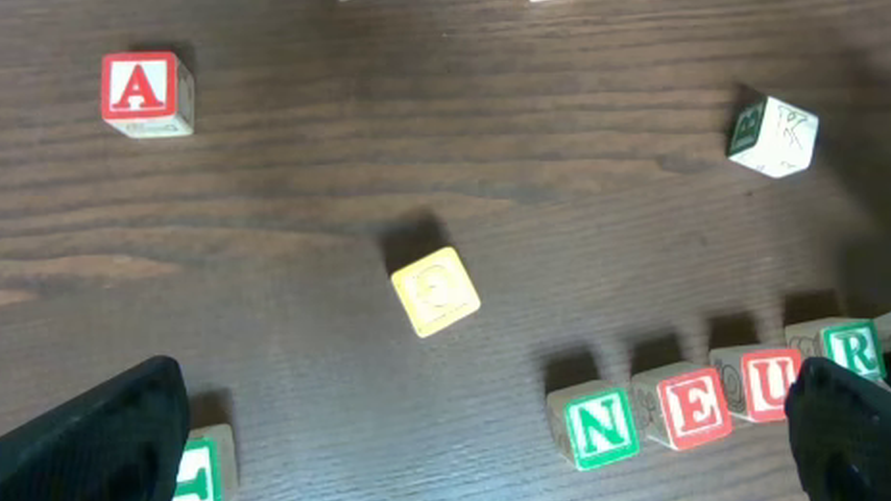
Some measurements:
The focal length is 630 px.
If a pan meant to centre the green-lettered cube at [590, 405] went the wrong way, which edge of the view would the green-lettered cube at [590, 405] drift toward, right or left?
right
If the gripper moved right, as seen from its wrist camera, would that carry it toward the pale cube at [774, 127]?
yes
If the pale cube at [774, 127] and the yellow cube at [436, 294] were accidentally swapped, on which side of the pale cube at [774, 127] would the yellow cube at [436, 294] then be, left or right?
right
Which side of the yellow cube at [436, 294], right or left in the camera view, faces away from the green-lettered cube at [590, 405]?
left
